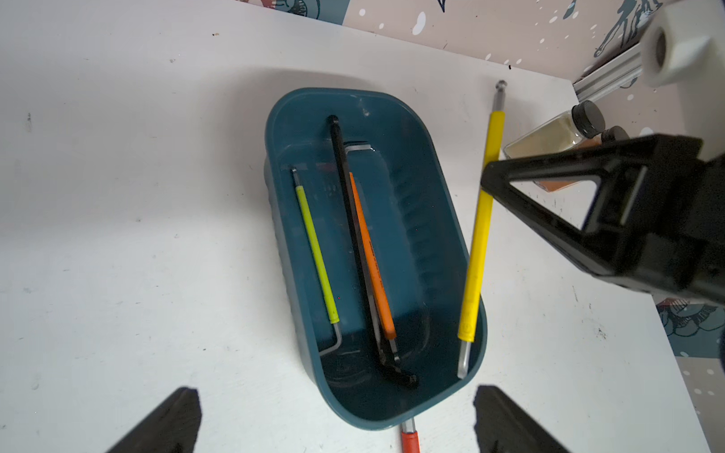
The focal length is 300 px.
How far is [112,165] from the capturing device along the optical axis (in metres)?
0.22

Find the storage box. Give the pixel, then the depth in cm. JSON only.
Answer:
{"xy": [434, 188], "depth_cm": 29.7}

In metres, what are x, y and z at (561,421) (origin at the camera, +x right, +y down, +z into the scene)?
(0.237, 0.219, 0.380)

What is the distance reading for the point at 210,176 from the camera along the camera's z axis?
25.3 cm

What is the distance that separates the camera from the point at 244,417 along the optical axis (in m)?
0.22

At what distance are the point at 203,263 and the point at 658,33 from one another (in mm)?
308

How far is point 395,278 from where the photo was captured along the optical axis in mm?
313

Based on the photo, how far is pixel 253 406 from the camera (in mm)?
224

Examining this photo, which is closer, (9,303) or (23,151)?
(9,303)

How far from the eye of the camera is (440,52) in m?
0.47

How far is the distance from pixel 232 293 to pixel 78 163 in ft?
0.48

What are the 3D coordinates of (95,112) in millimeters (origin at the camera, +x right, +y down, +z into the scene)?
(-212, -84, 222)

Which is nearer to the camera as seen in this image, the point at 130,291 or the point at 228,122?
the point at 130,291

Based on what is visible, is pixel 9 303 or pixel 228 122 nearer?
pixel 9 303

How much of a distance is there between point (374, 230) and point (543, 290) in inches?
10.59

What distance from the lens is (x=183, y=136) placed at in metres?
0.25

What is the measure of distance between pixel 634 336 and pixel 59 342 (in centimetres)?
70.9

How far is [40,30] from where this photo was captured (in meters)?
0.22
